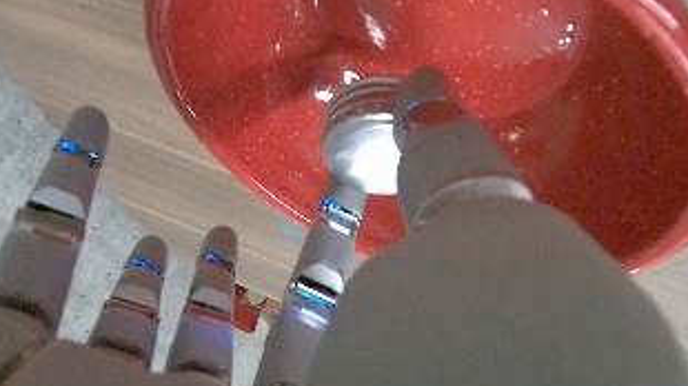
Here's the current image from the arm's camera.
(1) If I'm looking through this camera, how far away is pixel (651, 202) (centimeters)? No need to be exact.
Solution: about 14 centimeters
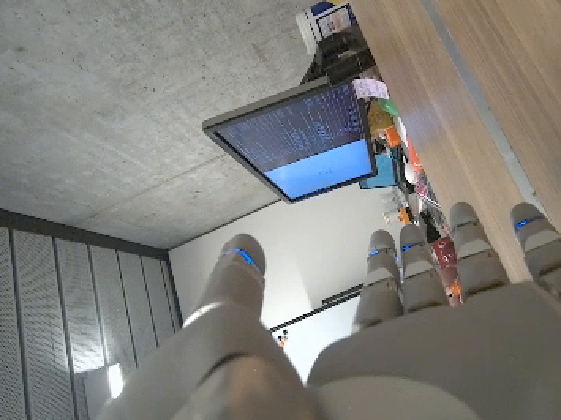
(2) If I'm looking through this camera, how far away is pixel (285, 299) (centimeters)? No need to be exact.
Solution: about 236 centimeters
